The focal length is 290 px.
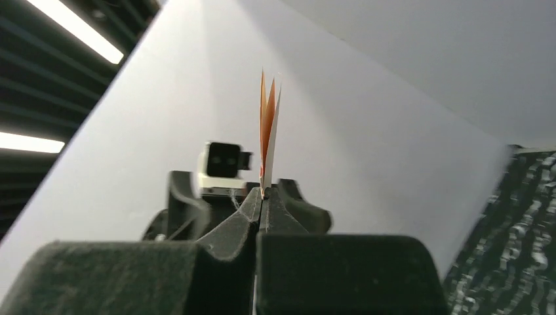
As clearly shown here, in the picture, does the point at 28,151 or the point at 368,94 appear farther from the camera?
the point at 28,151

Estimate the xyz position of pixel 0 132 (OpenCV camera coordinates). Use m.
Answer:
(-1.866, -0.189, 1.888)

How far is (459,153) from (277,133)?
0.478 meters

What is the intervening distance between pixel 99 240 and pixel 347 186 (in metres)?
0.627

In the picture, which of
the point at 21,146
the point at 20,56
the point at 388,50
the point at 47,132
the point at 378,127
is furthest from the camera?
the point at 47,132

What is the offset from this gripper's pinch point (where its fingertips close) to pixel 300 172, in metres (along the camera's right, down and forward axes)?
(0.063, 0.014, 0.565)

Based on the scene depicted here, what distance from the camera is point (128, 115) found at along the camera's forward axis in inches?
27.88

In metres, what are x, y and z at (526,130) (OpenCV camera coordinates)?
(0.562, -0.068, 0.637)

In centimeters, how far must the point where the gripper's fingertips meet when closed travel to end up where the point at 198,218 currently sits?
9.9

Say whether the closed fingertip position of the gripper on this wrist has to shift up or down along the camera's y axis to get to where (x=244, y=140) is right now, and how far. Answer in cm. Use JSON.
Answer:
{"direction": "up", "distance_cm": 6.7}

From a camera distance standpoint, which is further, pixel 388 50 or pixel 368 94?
pixel 368 94

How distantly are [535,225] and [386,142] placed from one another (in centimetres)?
33.3

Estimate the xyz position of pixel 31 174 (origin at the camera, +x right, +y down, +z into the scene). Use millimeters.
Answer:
(-1981, 110, 2255)

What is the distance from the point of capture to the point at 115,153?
0.703m

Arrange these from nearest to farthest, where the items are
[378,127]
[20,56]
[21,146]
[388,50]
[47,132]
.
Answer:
[388,50] → [378,127] → [20,56] → [21,146] → [47,132]

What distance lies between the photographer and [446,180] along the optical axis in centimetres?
73.0

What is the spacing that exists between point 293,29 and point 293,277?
2.573 ft

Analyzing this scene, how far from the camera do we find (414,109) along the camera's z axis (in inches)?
28.91

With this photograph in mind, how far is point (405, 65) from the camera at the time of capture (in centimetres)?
69.2

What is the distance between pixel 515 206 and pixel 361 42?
50.6cm

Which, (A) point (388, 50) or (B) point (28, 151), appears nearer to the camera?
(A) point (388, 50)

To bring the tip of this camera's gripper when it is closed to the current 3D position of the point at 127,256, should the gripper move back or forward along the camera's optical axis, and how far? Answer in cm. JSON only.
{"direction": "back", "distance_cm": 11.7}

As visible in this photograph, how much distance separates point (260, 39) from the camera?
728 mm

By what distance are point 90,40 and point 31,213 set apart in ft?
6.886

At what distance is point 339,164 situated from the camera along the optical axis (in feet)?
2.359

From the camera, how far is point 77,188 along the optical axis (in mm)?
696

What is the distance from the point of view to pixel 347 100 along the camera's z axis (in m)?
0.727
